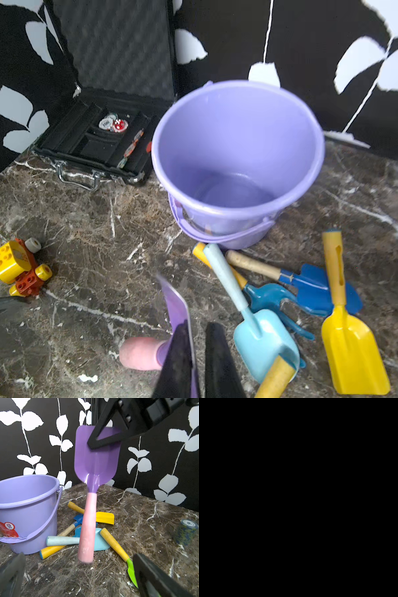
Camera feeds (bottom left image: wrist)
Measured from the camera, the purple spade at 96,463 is 18.7 cm away.
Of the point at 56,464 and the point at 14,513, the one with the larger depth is the point at 56,464.
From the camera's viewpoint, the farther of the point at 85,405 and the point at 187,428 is the point at 85,405.
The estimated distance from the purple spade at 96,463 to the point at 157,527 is 38.4 cm.
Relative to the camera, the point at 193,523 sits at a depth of 38.6 cm.
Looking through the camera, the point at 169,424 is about 59.4 cm away.
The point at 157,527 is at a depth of 46.4 cm.
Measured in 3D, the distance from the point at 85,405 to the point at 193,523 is 79.2 cm.
